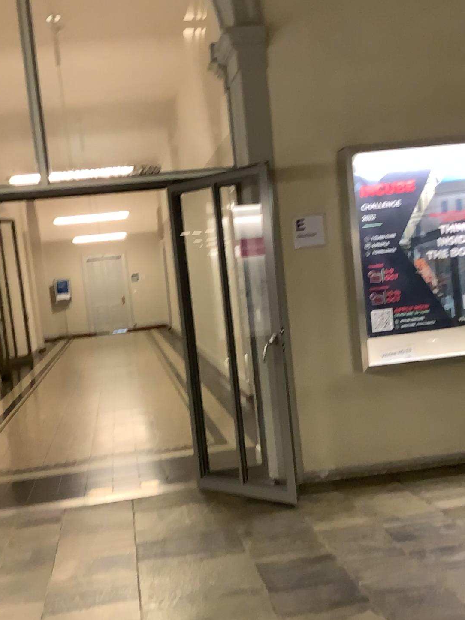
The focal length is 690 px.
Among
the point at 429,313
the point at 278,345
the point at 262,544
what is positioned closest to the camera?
the point at 262,544

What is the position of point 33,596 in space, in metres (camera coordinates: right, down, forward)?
(-0.98, 1.41, 3.29)

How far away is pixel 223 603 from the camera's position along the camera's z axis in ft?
10.0

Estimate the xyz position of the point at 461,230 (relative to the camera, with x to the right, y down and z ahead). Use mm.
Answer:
(1561, -545, 4761)

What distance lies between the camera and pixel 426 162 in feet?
15.4

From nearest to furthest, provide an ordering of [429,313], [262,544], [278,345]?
1. [262,544]
2. [278,345]
3. [429,313]

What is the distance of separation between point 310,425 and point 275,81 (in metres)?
2.31

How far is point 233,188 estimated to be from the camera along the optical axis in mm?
4356

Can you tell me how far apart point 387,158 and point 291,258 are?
0.91m

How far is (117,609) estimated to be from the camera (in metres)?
3.08

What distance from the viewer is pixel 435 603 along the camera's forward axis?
9.58 feet

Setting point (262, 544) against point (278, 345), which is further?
point (278, 345)

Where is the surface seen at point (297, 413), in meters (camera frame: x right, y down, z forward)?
(0.44, 0.70, 4.67)

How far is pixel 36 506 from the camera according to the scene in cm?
458

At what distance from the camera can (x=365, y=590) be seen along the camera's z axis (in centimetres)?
309

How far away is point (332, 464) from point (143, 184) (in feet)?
7.57

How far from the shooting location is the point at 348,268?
4.58m

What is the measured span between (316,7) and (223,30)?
629 mm

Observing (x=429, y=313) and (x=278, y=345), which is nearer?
(x=278, y=345)

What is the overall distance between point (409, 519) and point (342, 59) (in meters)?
2.96

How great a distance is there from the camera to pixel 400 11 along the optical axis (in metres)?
4.67

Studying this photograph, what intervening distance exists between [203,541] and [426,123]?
3.10 meters
